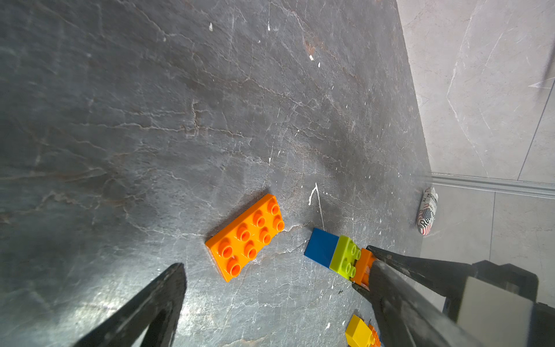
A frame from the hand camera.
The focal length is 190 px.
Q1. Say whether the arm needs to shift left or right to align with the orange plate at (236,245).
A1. left

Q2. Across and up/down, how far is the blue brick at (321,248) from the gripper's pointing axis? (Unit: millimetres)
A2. right: 48 mm; down: 79 mm

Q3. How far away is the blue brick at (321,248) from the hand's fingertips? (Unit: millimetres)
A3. roughly 125 mm

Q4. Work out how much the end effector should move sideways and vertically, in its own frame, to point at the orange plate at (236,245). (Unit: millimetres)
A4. left: 30 mm; down: 25 mm

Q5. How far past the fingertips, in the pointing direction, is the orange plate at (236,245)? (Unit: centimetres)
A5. roughly 4.1 cm

